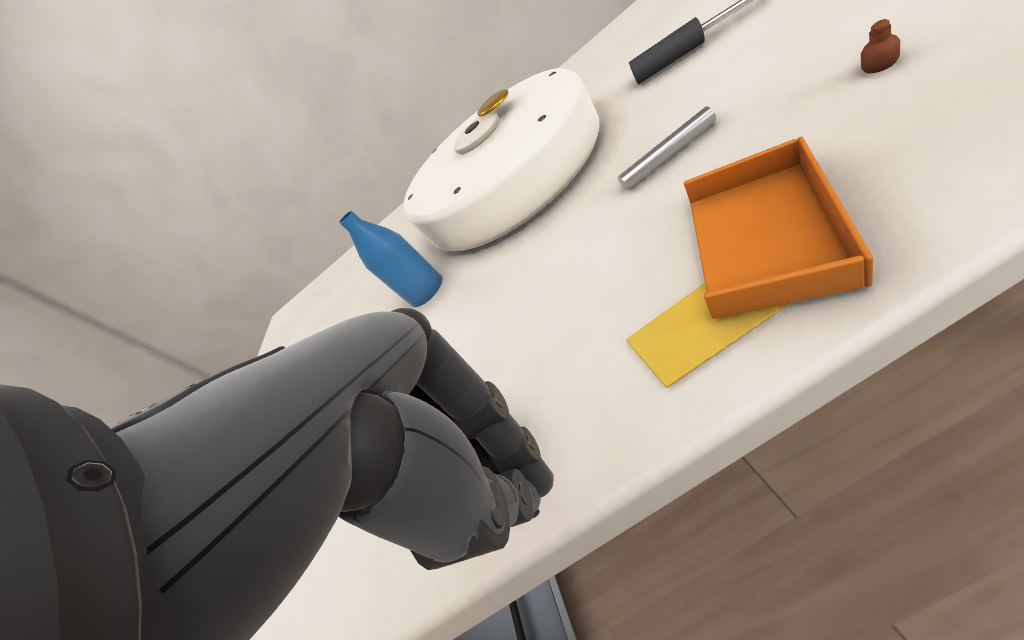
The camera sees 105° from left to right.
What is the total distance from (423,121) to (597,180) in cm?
205.1

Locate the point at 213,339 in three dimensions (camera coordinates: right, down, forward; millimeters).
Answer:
(-1973, 129, 2601)

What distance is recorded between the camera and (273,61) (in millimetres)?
1914

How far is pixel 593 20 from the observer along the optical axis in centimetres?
219.0

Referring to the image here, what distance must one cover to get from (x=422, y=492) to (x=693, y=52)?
71.6 cm

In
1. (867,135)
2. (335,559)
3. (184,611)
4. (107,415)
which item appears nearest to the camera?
(184,611)

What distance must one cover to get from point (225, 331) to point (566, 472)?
299.9 cm

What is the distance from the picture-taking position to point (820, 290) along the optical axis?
25.9 cm

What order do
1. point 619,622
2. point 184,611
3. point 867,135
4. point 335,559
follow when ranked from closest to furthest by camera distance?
point 184,611 → point 867,135 → point 335,559 → point 619,622

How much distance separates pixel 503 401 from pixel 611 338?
20.8 cm

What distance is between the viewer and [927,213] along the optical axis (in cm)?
26.0

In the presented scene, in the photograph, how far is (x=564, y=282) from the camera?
433 millimetres

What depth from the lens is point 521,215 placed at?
538 mm

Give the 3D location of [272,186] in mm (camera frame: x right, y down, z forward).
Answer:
(-1343, -748, 2207)

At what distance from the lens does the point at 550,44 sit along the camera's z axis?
2197mm

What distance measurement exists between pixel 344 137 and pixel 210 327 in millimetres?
1523

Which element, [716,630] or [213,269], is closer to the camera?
[716,630]

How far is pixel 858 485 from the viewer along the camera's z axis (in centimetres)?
74.2

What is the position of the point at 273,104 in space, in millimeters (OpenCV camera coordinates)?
(-1215, -1098, 2006)

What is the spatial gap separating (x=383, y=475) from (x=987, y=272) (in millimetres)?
344

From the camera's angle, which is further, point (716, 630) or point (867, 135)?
point (716, 630)

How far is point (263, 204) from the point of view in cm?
224.4
